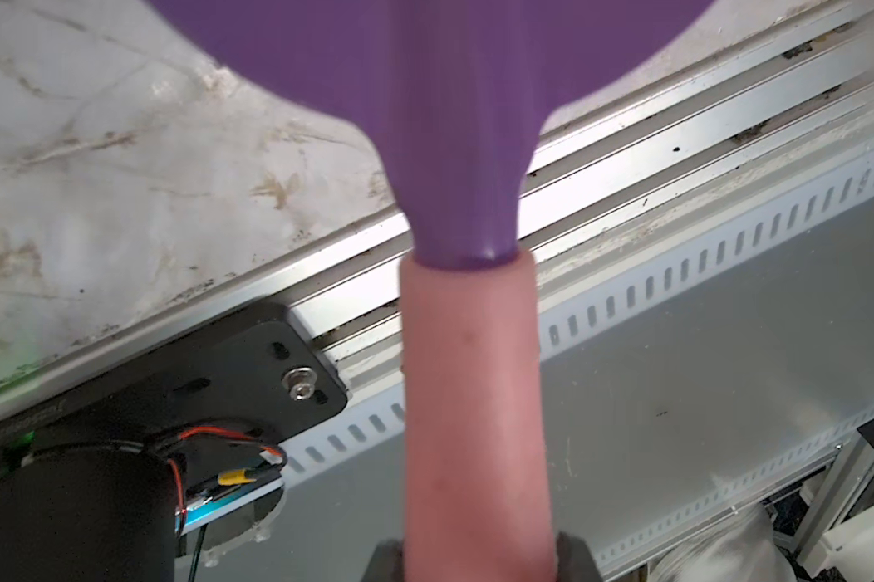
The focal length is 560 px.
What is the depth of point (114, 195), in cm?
16.8
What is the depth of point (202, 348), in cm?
20.3
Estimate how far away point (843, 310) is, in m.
0.40
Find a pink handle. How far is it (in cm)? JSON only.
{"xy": [479, 528], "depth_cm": 7.1}
